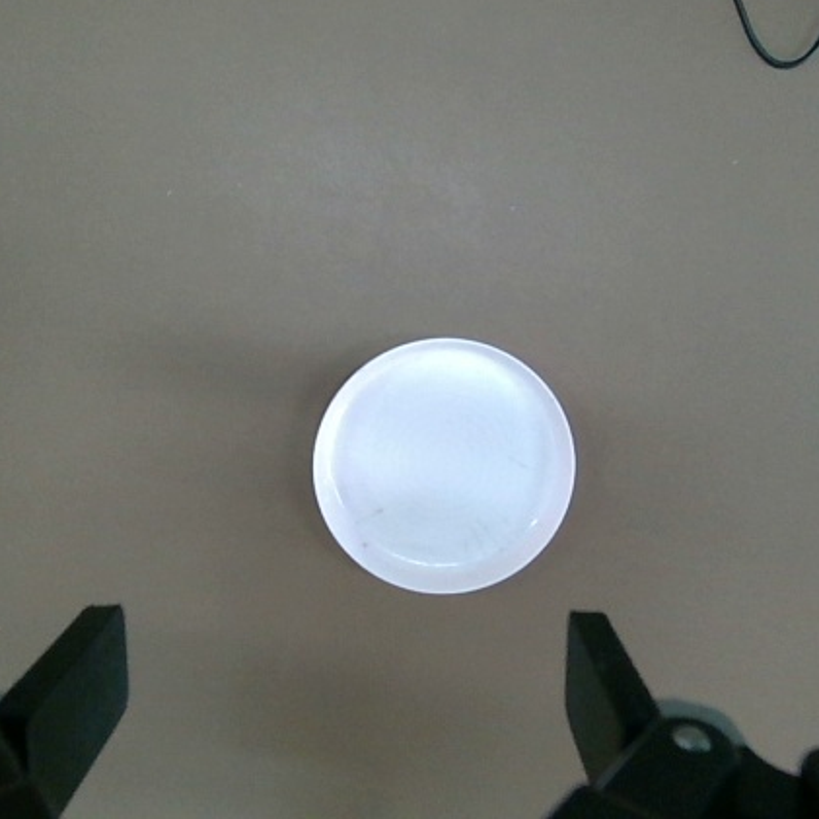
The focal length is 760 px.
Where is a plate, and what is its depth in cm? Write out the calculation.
Pixel: (444, 454)
Endpoints: (314, 465), (574, 465)
Size in the image = 574 - 314 = 260 px
Physical size: about 18.5 cm
Depth = focal length * physical size / size in the image = 760 * 18.5 / 260 = 54.1 cm
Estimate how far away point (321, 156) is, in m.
0.53
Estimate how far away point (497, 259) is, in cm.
53.5
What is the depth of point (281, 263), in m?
0.53
